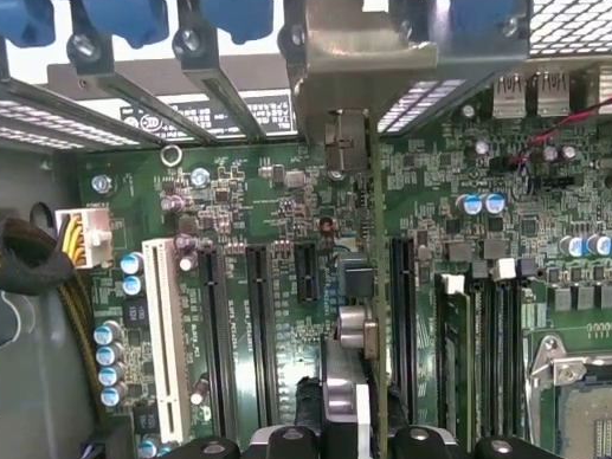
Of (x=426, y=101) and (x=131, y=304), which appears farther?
(x=131, y=304)

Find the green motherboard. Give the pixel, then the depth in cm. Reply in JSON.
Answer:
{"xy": [252, 213], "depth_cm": 20.2}

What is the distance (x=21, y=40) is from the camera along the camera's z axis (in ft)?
0.281

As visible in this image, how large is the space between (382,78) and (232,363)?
5.78 inches

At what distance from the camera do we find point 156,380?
193 millimetres

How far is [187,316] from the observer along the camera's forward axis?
204mm

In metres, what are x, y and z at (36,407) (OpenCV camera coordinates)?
(-0.101, 0.067, 0.173)

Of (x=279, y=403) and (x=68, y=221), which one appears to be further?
(x=279, y=403)

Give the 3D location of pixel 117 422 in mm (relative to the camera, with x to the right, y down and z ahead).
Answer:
(-82, 84, 200)

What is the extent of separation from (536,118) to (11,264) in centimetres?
20.4

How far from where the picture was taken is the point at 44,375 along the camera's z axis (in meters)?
0.179

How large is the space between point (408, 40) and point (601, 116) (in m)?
0.127

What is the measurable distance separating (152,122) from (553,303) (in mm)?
180

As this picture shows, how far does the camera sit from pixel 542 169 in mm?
199

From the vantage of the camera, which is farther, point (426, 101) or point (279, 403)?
point (279, 403)

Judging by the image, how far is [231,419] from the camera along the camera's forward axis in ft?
0.673

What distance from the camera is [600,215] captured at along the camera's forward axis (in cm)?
20.0

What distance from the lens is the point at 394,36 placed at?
0.299 feet
